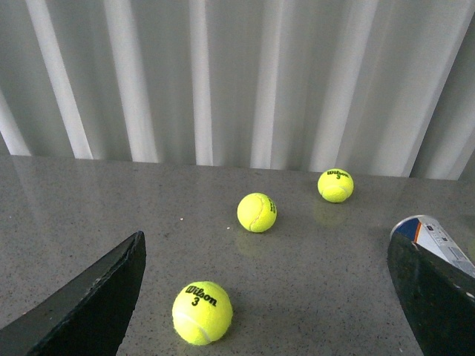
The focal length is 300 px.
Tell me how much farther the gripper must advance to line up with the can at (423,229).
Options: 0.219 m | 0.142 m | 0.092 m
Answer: 0.219 m
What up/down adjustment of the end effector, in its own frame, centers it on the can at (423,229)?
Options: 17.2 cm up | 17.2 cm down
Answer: 17.2 cm down
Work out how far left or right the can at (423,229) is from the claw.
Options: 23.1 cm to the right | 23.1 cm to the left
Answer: 23.1 cm to the right
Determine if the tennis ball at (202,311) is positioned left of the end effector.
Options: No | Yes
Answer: Yes
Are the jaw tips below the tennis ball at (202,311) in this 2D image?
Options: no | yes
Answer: no
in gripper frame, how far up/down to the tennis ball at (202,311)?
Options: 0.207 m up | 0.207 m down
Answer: 0.207 m down
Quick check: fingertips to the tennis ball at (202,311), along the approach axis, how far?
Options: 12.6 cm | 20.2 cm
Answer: 12.6 cm
